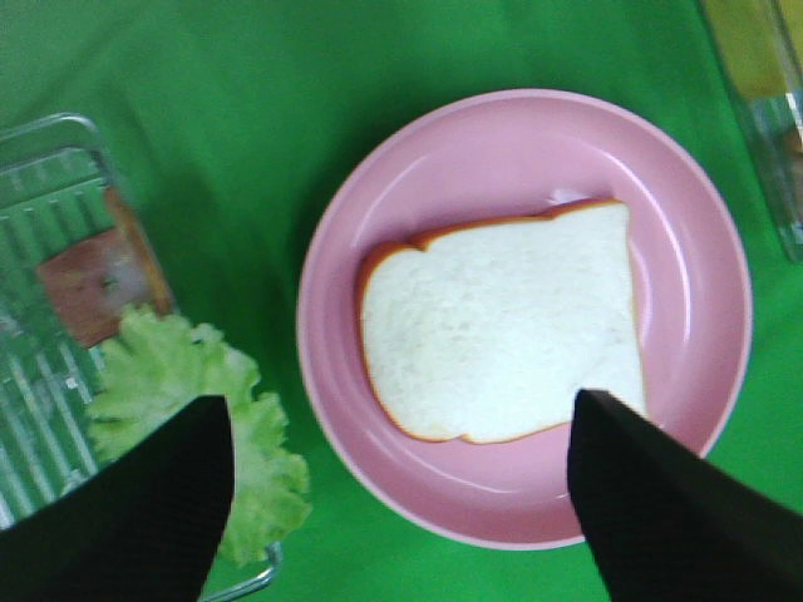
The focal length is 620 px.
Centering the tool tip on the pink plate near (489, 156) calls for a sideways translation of 45mm to the right.
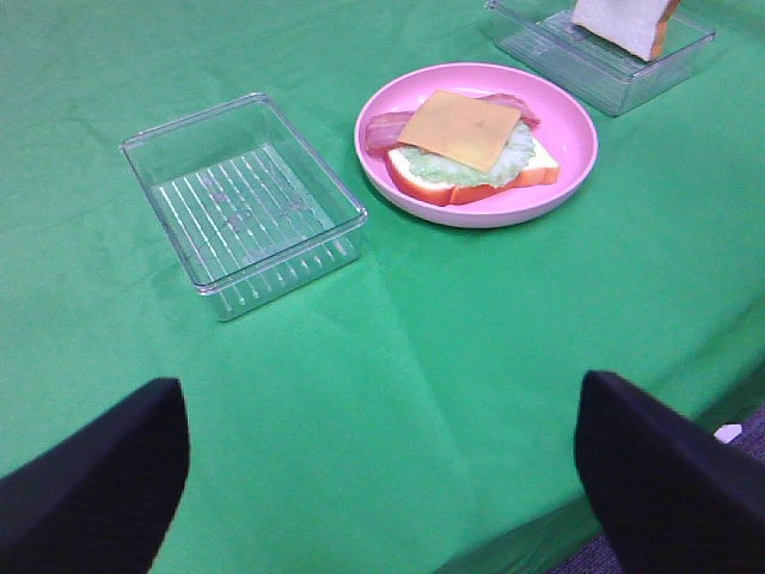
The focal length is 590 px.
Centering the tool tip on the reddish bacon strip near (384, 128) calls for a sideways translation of 10mm to the right.
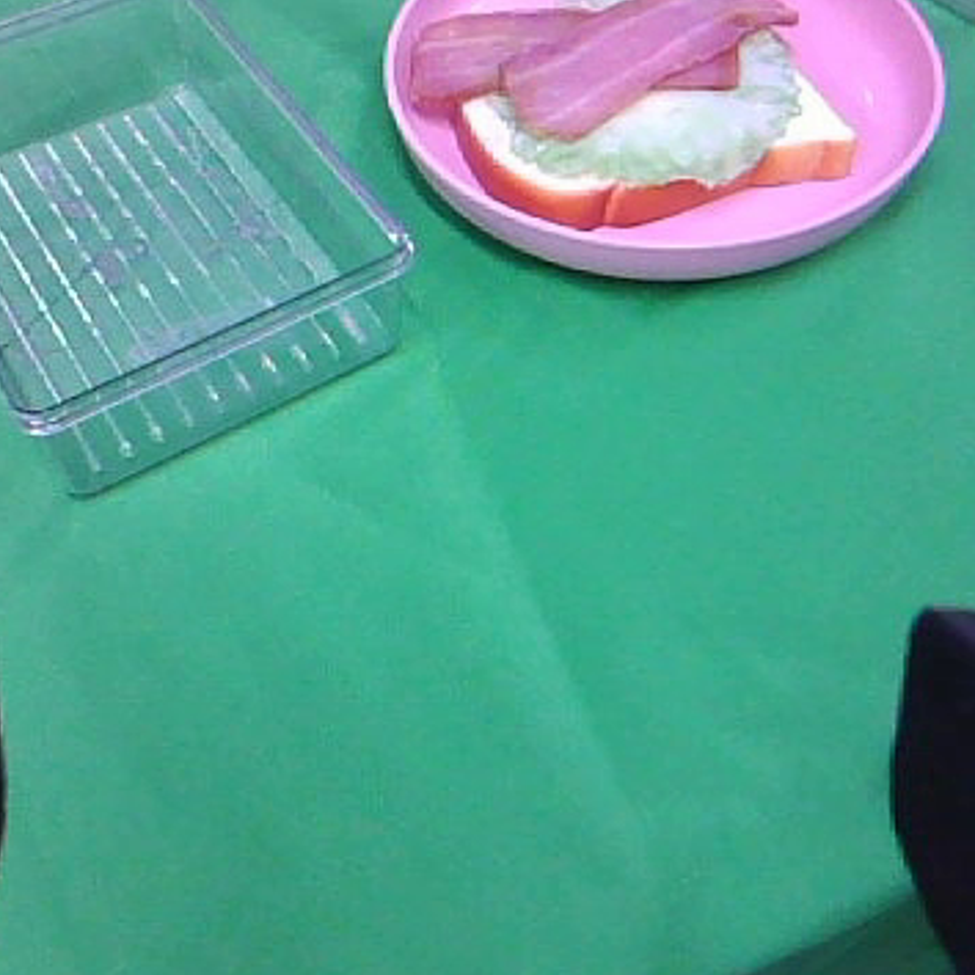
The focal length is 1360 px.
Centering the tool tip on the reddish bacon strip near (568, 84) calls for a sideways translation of 53mm to the right.
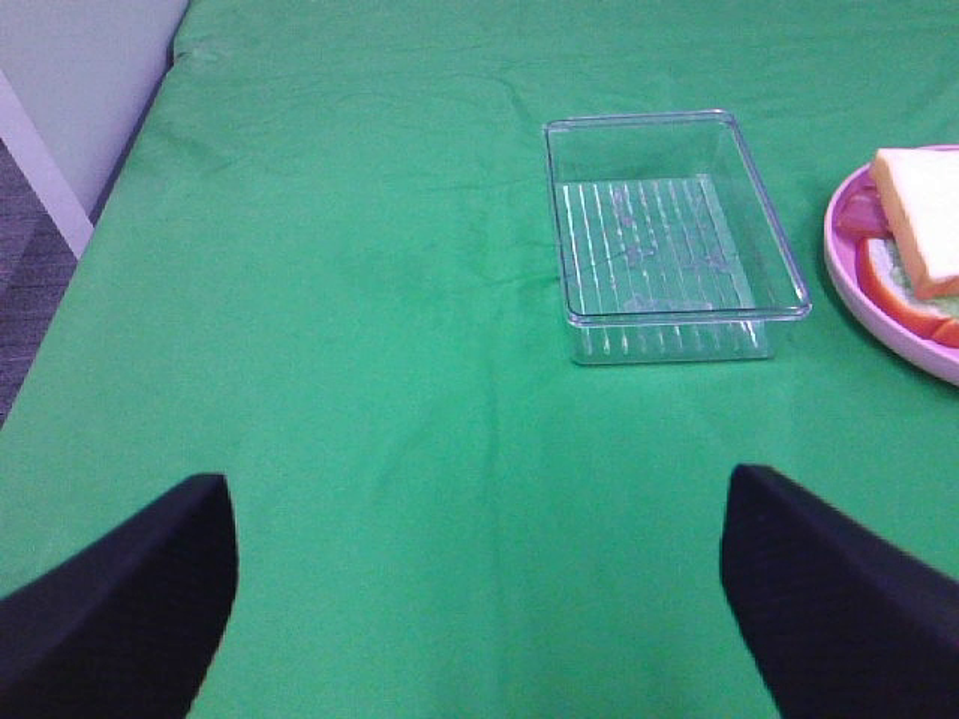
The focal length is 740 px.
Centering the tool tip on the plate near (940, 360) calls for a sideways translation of 256mm to the right.
